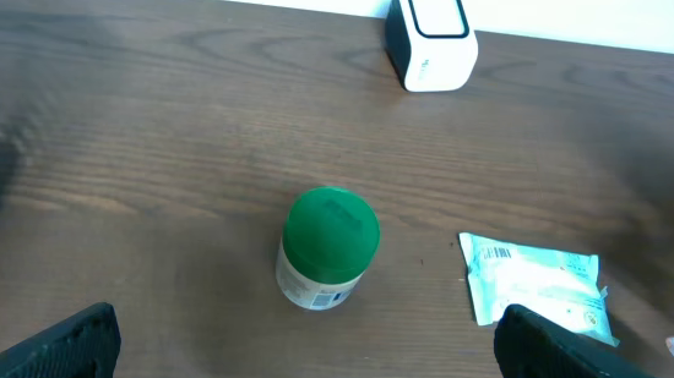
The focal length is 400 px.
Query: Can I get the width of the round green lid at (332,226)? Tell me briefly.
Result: Around 2.5 inches, I'd say.
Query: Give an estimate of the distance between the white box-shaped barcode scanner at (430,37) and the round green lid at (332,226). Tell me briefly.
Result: Looks like 11.9 inches.
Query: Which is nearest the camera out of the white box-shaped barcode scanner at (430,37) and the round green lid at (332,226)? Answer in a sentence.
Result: It looks like the round green lid is nearer.
